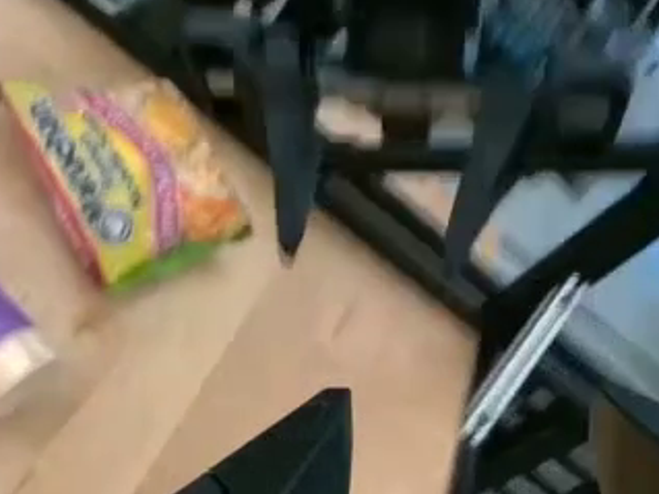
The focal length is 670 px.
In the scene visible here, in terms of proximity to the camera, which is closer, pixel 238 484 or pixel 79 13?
pixel 238 484

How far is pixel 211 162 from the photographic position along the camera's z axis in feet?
1.48

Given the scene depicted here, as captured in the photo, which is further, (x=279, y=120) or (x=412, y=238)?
(x=412, y=238)

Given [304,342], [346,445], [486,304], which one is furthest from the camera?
[486,304]

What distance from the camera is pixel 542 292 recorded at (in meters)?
0.54

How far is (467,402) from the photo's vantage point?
0.53m

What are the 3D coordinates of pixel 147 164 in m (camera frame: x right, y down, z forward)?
(-0.108, -0.049, 0.421)

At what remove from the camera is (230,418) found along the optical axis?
1.299ft

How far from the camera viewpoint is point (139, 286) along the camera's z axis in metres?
0.42

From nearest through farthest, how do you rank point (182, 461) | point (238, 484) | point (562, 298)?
point (238, 484) → point (182, 461) → point (562, 298)

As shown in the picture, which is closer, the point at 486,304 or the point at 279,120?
the point at 279,120

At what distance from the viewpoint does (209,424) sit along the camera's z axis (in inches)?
15.25

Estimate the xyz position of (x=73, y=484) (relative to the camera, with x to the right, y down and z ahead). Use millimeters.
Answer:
(-121, 114, 327)

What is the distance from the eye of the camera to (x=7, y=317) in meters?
0.31

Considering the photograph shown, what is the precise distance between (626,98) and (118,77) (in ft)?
1.26

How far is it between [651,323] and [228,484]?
121.37 inches

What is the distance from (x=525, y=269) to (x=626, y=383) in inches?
7.42

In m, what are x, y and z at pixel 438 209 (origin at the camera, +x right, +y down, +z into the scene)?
(0.108, -0.036, 0.648)

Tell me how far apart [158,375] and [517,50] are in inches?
10.29

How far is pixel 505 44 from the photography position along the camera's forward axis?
254 millimetres

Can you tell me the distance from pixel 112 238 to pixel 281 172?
17.2cm

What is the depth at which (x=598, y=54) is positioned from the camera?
243 mm

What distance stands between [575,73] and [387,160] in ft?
0.91
